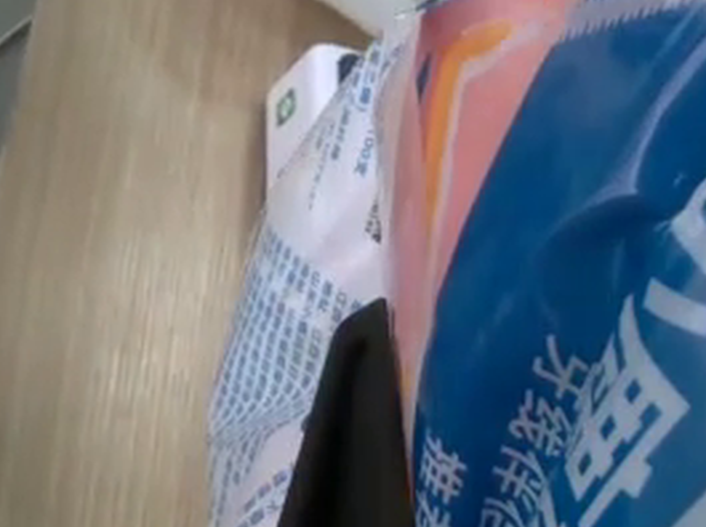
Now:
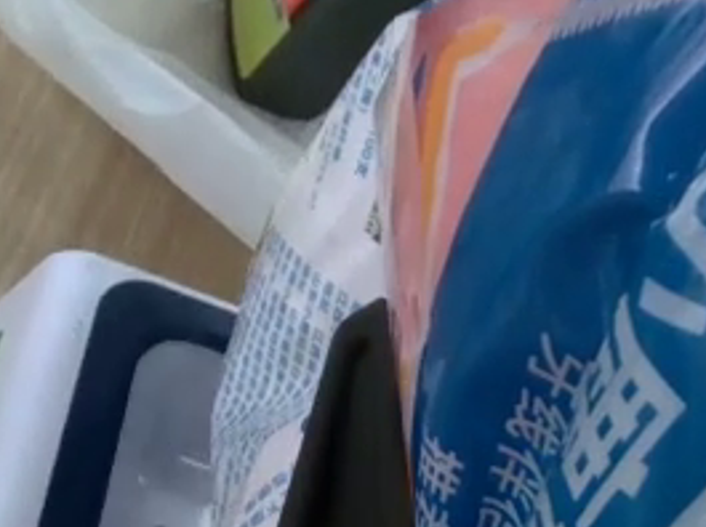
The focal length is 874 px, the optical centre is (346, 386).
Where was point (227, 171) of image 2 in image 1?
[367, 8]
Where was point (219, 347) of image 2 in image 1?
hidden
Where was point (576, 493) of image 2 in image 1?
on the gripper
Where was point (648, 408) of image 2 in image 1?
on the gripper
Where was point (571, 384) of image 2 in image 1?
on the gripper
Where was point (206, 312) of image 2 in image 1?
hidden
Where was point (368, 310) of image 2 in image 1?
on the gripper
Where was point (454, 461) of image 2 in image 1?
on the gripper
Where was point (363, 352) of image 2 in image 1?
on the gripper
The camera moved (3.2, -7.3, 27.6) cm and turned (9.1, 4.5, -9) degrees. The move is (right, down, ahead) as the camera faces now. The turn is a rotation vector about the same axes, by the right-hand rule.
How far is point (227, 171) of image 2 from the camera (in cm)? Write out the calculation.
In image 1: (367, 8)
Lens distortion: small
With the camera's turn undone = (367, 8) rotated by (-9.1, -4.5, 9) degrees = (344, 165)
Disparity in x = 344 - 227 = 117 px
Pixels from centre = 344 - 346 = -2 px
Depth = (focal length × move right - pixels from centre × move ahead) / disparity = (874 × 3.2 - (-2) × 27.6) / 117 = (2796.8 - (-55.2)) / 117 = 2852 / 117 = 24.4 cm
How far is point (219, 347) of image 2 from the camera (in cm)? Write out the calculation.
In image 1: hidden, so can't triangulate
Depth ≈ 20.1 cm
